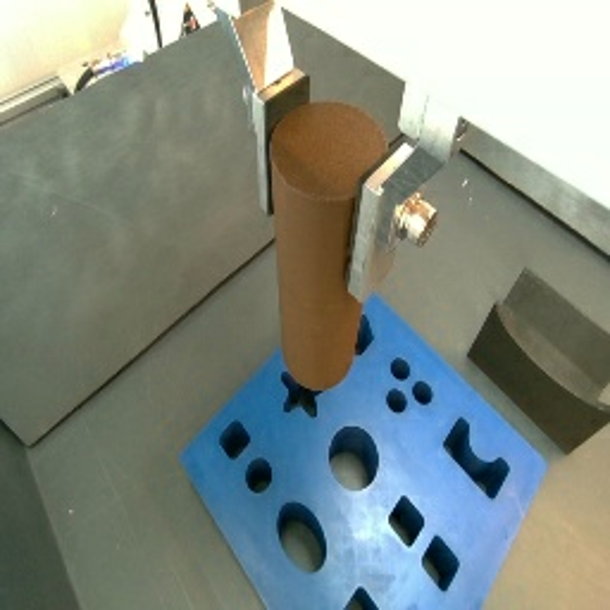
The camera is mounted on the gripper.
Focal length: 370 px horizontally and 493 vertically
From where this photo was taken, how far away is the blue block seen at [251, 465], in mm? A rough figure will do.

Estimated at 325 mm.

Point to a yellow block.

I don't see the yellow block anywhere in the frame.

